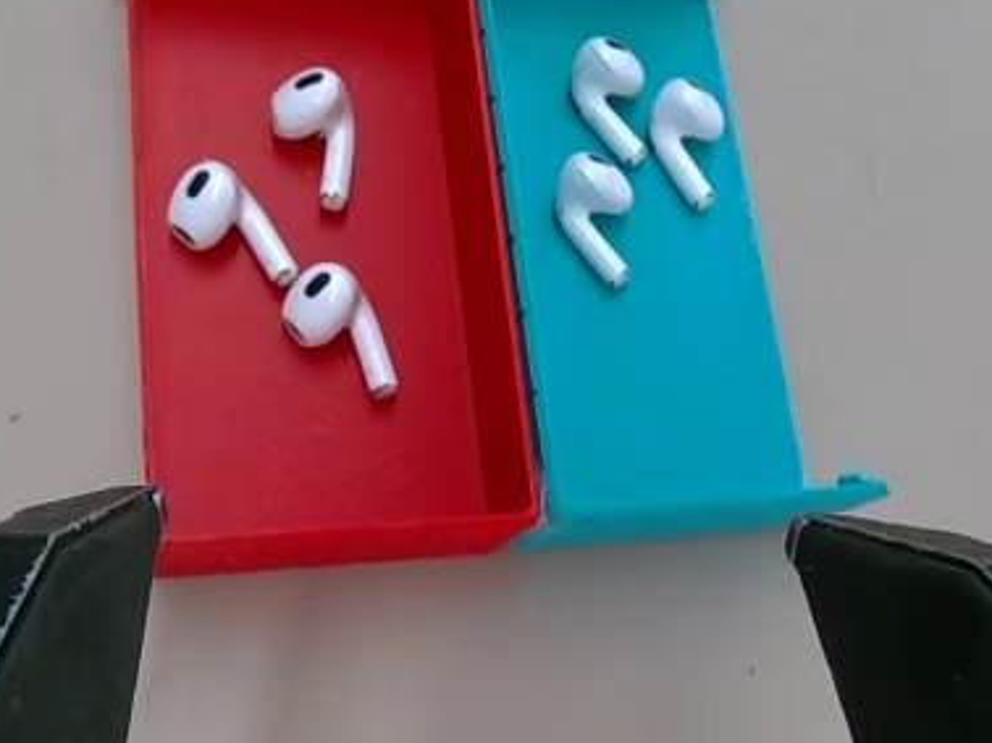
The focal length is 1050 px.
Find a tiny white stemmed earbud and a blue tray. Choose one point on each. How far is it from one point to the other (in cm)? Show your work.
Tiny white stemmed earbud: pixel (683, 114), depth ~ 24.7 cm
Blue tray: pixel (667, 437), depth ~ 22.9 cm
Difference across the image ~ 7.8 cm
Depth difference = 24.7 - 22.9 = 1.8 cm
Straight-line distance = sqrt(difference across the image**2 + depth difference**2) = sqrt(7.8**2 + 1.8**2) = 8.0 cm
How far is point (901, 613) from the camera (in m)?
0.084
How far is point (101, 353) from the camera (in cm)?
21.6
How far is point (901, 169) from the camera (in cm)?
26.5
